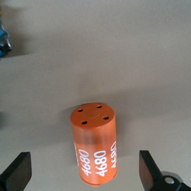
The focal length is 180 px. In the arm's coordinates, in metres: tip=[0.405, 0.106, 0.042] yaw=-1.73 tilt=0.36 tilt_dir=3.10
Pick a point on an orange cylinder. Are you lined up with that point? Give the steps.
Orange cylinder: at (94, 149)
Going straight down, the gripper lands at: (86, 146)
Error right in the image: about 0.008 m
Error up in the image: about -0.004 m
Image right, in the arm's axes = (cos(yaw), sin(yaw)) = (cos(-1.73), sin(-1.73)) = (-0.159, -0.987)
Image up, in the arm's axes = (-sin(yaw), cos(yaw)) = (0.987, -0.159)
Move = error right * image right + error up * image up = 0.008 * (-0.159, -0.987) + (-0.004) * (0.987, -0.159) = (-0.005, -0.007) m
Goal = tip + move = (0.405, 0.106) + (-0.005, -0.007) = (0.400, 0.099) m
Distance to move = sqrt((-0.005)^2 + (-0.007)^2) = 0.009 m
Lined up (within 0.02 m)? 0.009 < 0.02, so yes
